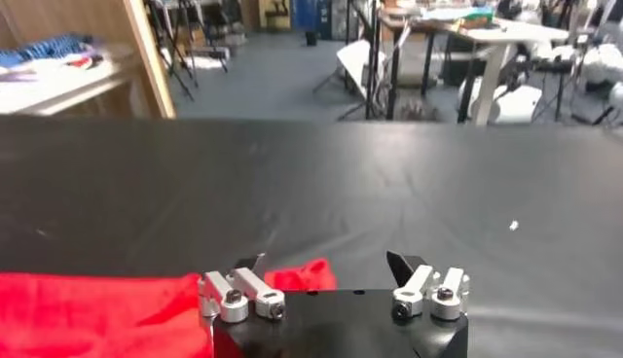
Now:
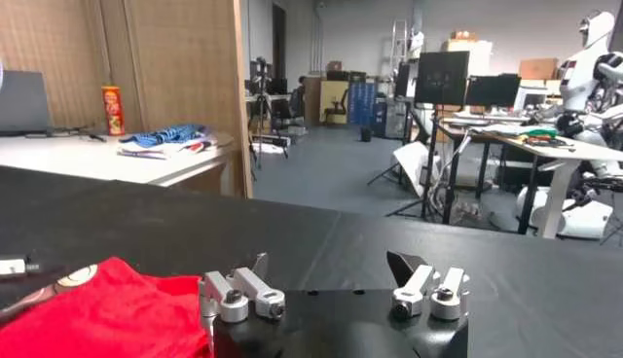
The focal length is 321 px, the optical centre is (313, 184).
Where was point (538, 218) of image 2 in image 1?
[475, 108]
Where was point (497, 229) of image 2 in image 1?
[440, 124]
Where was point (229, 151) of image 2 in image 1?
[131, 65]
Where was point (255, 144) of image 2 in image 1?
[188, 59]
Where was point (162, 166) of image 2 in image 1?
[36, 90]
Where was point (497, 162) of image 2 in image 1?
[443, 57]
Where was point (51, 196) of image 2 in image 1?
out of view
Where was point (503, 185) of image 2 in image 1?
[448, 80]
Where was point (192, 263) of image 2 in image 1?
[38, 199]
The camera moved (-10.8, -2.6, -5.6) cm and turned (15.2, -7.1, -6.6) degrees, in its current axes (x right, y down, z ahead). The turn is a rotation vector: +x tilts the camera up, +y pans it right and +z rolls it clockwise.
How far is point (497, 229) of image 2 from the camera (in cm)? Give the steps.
In image 1: (440, 124)
Lens distortion: small
Without the rotation = (440, 124) rotated by (-15.2, 7.1, 6.6) degrees = (489, 227)
Shift in x = 489 - 497 = -8 px, too small to triangulate
Estimated depth ≈ 245.1 cm
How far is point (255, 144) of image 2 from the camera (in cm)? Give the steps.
In image 1: (188, 59)
Lens distortion: small
Without the rotation = (188, 59) rotated by (-15.2, 7.1, 6.6) degrees = (247, 143)
Shift in x = 247 - 255 = -8 px, too small to triangulate
Estimated depth ≈ 483.8 cm
